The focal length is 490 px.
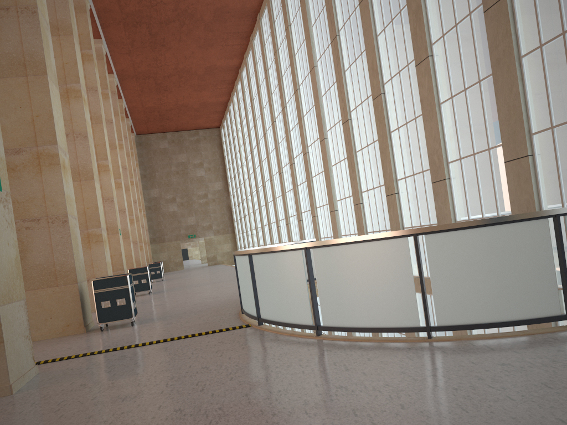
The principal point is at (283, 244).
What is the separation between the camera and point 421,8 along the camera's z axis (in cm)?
1382

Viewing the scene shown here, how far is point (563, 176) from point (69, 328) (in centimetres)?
1332

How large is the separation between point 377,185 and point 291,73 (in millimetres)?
11831

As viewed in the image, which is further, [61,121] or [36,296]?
[61,121]

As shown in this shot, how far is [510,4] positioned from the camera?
1058 centimetres

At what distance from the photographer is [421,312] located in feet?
54.9

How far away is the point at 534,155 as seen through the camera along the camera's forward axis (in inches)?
417

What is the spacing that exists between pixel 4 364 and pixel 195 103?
46392 millimetres

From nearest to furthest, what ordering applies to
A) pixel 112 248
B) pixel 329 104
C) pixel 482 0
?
1. pixel 482 0
2. pixel 329 104
3. pixel 112 248

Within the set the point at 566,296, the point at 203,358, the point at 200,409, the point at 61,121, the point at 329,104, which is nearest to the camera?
the point at 200,409

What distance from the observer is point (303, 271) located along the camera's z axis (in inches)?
364

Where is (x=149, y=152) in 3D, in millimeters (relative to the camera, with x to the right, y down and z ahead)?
(-16628, -11465, 60928)

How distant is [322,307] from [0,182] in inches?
248

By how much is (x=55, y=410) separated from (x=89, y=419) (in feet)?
3.08

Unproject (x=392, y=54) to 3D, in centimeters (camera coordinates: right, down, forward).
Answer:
(360, -626, 1613)

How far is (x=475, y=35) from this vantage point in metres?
11.9

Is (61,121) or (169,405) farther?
(61,121)

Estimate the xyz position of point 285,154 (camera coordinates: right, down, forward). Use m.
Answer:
(0.13, -5.91, 31.96)

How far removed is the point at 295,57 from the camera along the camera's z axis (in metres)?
26.7

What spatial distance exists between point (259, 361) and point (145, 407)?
2.14m

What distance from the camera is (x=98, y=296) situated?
1414 centimetres

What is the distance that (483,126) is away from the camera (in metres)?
12.2
